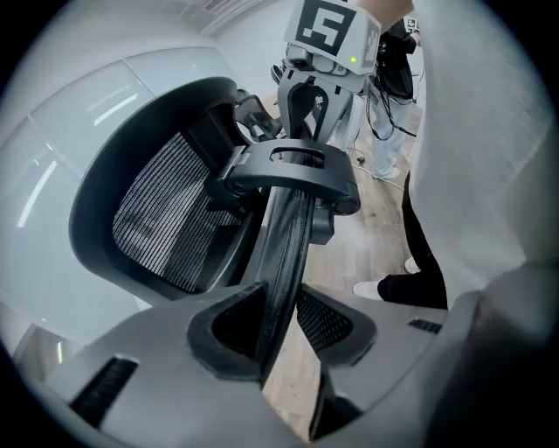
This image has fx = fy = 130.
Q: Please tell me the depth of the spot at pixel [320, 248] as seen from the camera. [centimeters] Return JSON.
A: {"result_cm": 86.2}
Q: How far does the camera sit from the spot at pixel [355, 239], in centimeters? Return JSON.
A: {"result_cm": 78.1}
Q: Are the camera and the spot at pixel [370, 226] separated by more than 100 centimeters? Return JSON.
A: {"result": false}
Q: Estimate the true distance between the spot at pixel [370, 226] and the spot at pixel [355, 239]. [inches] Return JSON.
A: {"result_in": 5.6}
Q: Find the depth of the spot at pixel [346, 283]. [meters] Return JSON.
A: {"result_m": 0.675}
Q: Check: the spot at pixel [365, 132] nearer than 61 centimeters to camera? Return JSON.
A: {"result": false}
